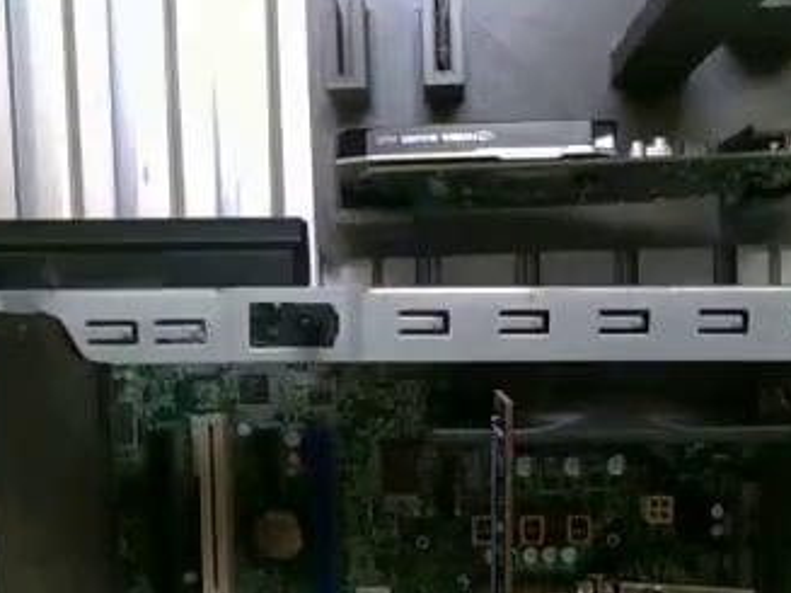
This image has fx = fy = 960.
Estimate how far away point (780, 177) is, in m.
0.320
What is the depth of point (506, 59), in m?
0.362
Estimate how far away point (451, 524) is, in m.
0.376
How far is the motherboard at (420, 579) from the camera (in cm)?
38.0
